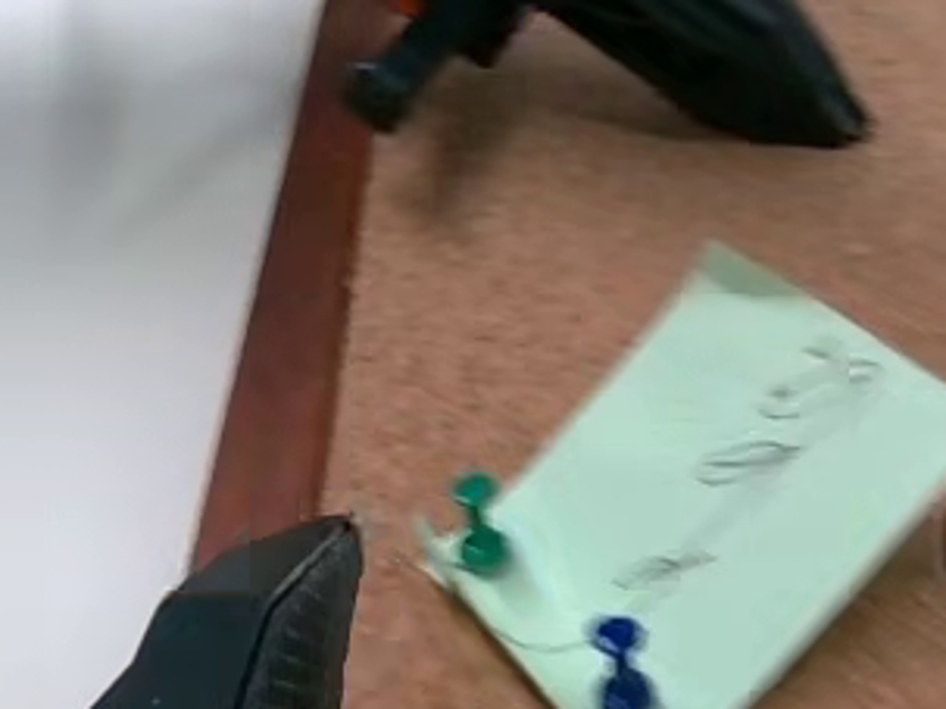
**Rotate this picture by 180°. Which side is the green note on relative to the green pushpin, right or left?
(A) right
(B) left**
(B) left

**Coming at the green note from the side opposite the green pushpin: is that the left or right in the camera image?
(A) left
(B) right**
(B) right

